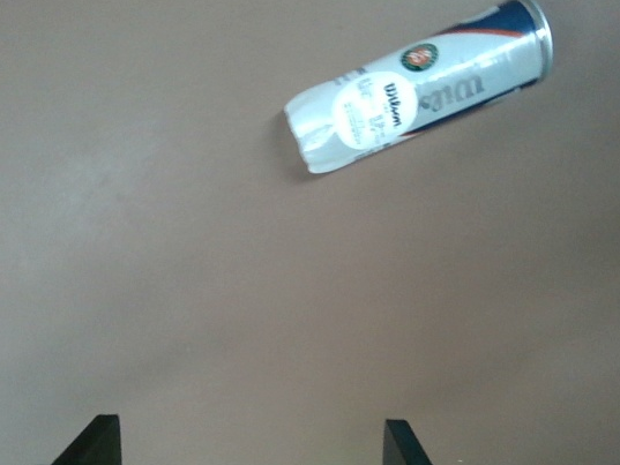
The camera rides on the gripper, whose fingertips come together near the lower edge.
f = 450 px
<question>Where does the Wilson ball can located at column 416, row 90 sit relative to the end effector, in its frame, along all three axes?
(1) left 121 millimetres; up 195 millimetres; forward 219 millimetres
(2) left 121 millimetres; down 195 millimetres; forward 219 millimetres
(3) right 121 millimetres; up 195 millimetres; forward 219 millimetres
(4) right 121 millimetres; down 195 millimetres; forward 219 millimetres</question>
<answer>(3)</answer>
